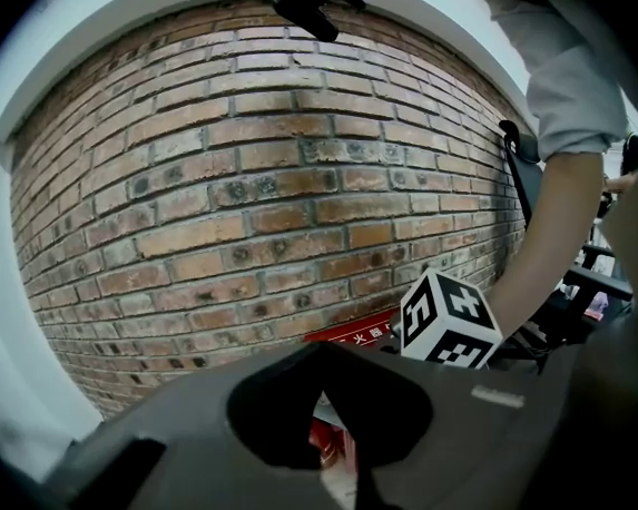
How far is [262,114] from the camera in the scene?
0.261 metres

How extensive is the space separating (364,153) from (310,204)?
0.167 m

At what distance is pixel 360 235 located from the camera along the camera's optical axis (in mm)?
358

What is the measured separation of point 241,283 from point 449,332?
1.079 feet

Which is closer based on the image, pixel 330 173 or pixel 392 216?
pixel 330 173

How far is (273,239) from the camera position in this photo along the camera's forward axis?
314mm

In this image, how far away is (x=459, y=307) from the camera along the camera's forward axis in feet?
0.342

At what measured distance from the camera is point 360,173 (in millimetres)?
333

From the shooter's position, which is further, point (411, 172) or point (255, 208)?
point (411, 172)

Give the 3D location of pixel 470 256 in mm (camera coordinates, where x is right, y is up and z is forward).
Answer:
(546, -1, 490)

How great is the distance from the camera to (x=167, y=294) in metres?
0.273

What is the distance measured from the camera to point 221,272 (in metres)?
0.298

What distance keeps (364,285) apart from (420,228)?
8.29 inches

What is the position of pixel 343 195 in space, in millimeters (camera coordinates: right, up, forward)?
(50, 122, 332)

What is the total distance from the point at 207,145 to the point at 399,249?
470mm

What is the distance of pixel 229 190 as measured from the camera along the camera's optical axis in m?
0.276

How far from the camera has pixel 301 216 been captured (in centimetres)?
31.9

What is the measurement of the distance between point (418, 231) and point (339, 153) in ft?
0.895

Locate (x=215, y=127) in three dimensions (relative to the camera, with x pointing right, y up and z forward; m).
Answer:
(-0.192, 0.242, 0.244)

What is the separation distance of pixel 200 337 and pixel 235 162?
1.244ft

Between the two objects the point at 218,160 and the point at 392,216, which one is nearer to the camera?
the point at 218,160

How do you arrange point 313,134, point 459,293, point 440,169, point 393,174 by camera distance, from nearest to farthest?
point 459,293
point 313,134
point 393,174
point 440,169

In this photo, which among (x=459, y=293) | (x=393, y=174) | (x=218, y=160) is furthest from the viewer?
(x=393, y=174)
